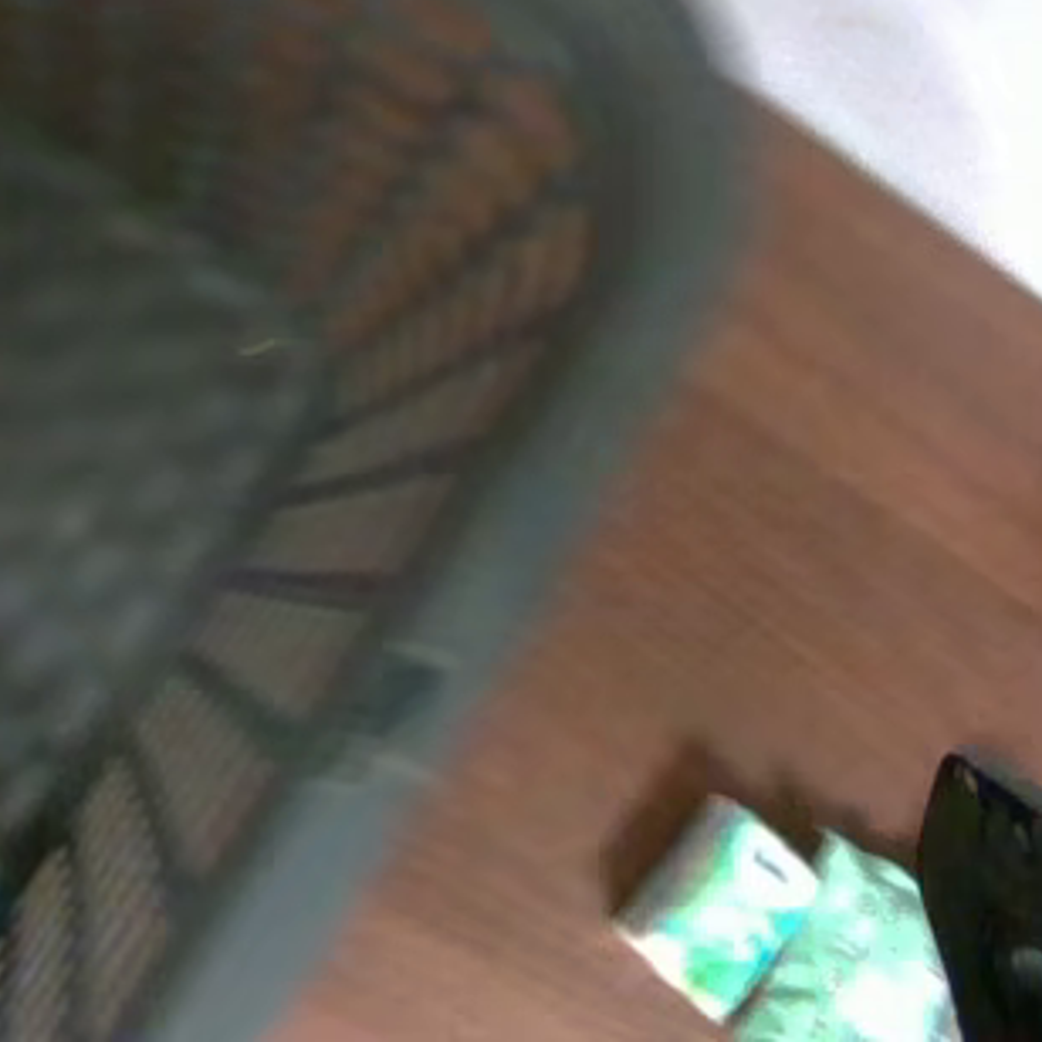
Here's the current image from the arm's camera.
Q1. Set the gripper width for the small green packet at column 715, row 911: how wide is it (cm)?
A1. Roughly 5.8cm.

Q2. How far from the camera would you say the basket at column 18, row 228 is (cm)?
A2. Roughly 43.6cm.

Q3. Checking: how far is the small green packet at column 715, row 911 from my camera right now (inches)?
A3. Roughly 17.8in.

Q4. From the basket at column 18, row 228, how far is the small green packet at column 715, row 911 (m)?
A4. Roughly 0.397m.

